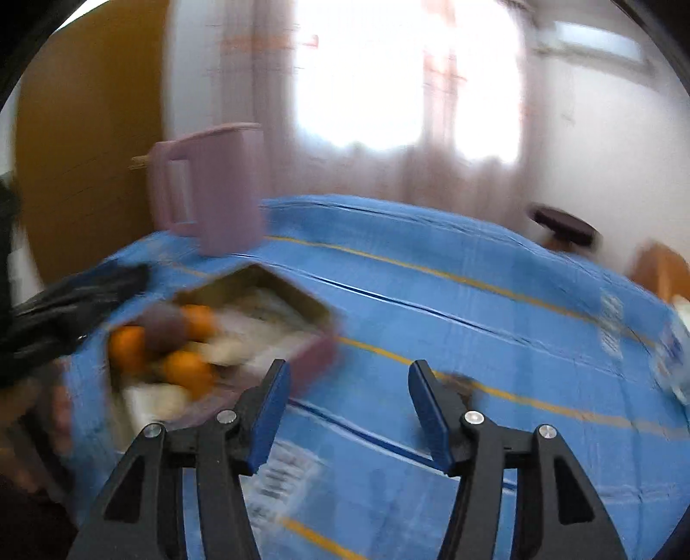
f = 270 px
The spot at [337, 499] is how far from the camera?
approx. 12.8 centimetres
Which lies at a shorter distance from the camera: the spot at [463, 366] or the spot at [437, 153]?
the spot at [463, 366]
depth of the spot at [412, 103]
approx. 105.0 centimetres
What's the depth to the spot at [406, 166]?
approx. 126.5 centimetres
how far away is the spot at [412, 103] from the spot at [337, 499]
approx. 147.9 centimetres
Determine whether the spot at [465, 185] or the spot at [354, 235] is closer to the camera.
the spot at [354, 235]
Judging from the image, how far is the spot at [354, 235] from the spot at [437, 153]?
approx. 118.7 centimetres
